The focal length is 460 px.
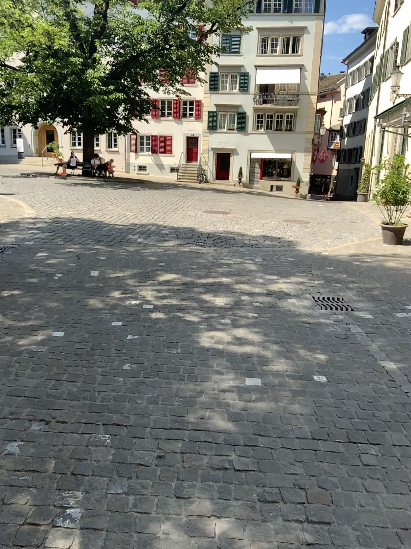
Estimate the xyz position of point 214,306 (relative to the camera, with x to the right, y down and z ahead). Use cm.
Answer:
(8, 35, 469)

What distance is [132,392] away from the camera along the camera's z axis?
9.23 feet

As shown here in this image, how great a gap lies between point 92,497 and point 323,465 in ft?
3.58

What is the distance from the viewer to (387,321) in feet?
14.7

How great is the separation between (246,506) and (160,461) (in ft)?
1.55

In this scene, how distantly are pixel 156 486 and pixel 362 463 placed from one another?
1020 millimetres

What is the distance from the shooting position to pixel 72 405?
8.58 feet

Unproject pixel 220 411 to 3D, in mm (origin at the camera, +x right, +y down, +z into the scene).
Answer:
(82, 807, 2660)

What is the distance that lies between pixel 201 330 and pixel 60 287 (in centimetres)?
179

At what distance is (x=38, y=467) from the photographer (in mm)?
2076

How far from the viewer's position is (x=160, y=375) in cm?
308

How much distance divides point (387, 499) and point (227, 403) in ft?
3.37

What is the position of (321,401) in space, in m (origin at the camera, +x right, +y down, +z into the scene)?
(0.72, 0.80, 2.86)

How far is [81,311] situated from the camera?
4.23m

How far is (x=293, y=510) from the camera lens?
75.2 inches

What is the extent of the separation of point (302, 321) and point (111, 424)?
2436 mm

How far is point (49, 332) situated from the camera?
3.67m

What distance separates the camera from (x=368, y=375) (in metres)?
3.28
